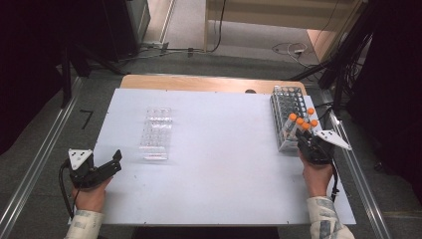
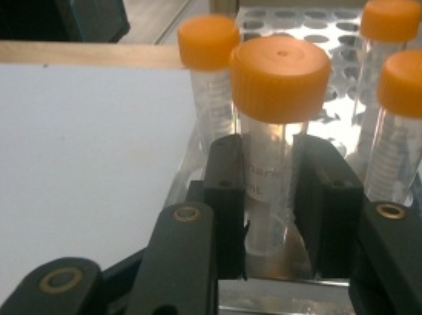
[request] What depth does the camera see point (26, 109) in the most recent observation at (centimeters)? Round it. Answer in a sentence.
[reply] The depth is 33 centimeters.
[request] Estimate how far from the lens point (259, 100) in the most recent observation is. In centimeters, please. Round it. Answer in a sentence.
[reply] I'd estimate 7 centimeters.
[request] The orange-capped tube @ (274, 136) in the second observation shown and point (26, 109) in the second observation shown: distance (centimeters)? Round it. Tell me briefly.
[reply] Around 31 centimeters.
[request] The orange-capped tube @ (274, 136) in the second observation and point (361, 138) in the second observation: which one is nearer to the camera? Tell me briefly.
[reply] The orange-capped tube @ (274, 136) in the second observation, it seems.
